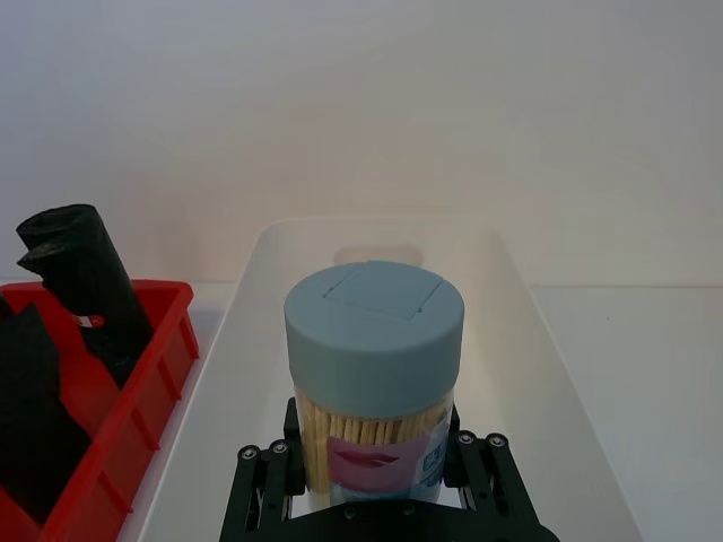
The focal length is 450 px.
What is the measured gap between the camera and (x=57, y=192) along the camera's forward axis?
1.462 ft

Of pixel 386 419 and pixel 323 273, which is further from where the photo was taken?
pixel 323 273

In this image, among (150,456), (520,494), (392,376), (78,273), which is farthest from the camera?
(150,456)

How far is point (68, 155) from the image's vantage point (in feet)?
1.384

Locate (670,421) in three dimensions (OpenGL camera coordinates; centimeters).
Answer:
(23.9, -11.5, -33.8)

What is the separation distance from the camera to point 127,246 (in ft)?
1.582

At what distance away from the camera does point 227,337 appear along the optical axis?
0.276 meters

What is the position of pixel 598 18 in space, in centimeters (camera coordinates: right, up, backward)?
(18.0, 19.1, -33.3)

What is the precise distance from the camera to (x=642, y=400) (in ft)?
1.163

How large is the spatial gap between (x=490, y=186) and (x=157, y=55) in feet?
1.023

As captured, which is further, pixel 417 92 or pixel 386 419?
pixel 417 92

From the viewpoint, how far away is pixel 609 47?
1.128 feet

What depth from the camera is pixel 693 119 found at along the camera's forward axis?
1.215 feet

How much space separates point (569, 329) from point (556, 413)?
8.09 inches

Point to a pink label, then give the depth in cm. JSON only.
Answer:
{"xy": [373, 463], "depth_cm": 11.0}

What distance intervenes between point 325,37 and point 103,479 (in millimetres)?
346

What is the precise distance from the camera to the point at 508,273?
0.320 meters

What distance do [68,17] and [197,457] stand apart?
1.174 ft
